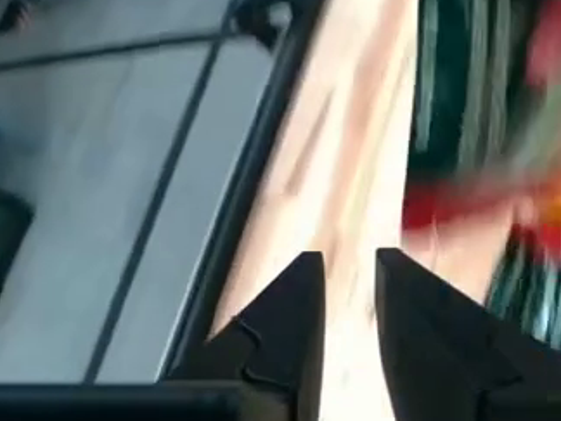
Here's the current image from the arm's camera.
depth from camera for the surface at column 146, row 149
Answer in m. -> about 2.32 m
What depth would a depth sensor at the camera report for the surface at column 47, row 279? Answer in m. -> about 2.45 m
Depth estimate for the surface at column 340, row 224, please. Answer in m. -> about 0.43 m
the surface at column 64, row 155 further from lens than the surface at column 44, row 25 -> no
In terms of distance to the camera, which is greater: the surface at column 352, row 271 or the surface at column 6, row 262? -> the surface at column 6, row 262
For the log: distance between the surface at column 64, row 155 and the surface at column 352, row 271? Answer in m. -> about 2.63 m
